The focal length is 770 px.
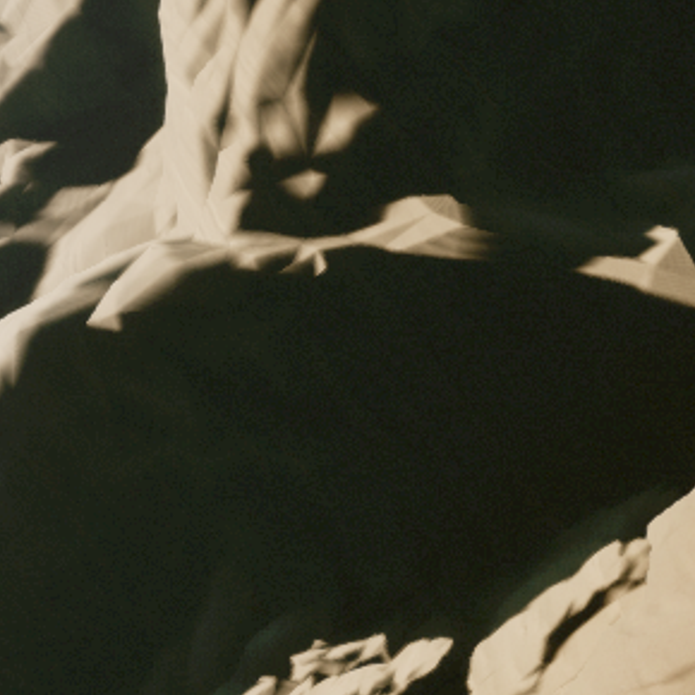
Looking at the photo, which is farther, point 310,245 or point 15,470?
point 15,470

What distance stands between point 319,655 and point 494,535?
5094 millimetres

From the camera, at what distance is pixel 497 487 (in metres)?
18.5

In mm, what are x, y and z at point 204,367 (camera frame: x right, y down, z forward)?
(-3932, 627, 21371)

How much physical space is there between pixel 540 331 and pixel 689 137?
8650 mm

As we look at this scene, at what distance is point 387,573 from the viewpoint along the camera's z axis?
62.0 ft

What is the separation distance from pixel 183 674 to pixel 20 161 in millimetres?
27655

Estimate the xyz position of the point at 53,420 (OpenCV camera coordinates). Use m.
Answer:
(-8.62, 2.22, 22.67)

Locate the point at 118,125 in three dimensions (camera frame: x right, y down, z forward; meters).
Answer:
(-10.94, -10.51, 37.87)

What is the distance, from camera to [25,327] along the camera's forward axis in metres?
21.3

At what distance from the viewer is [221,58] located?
82.8 feet

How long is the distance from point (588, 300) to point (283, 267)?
7.99 metres

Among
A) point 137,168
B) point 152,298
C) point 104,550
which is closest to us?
point 152,298

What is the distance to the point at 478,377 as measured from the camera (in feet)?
62.1

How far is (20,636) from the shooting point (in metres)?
22.0

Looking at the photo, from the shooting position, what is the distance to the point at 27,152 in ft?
126

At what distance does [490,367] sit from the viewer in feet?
61.5

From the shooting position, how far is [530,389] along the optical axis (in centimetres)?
1815

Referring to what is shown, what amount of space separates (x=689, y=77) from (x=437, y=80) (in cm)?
725

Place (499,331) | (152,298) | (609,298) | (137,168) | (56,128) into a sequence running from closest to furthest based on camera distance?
(609,298) → (499,331) → (152,298) → (137,168) → (56,128)

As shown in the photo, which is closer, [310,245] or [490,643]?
[490,643]

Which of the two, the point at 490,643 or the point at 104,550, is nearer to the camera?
the point at 490,643

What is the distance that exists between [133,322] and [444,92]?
11.0 meters
